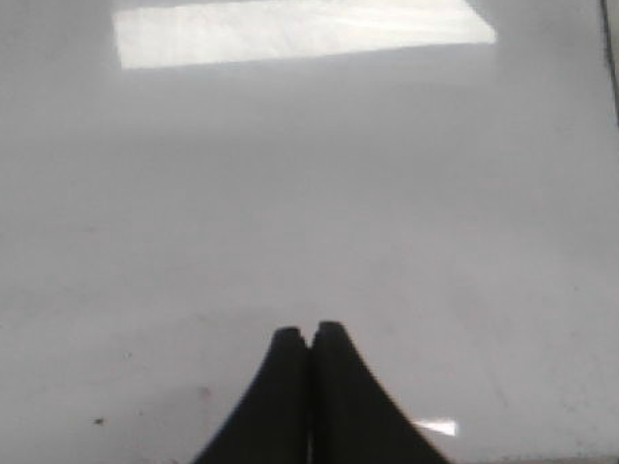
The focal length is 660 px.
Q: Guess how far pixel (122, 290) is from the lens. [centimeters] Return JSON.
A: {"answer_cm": 16}
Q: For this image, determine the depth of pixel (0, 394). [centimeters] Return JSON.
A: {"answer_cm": 15}
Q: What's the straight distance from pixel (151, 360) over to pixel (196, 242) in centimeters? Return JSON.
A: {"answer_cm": 3}
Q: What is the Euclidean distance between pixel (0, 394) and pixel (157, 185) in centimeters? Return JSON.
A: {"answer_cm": 6}
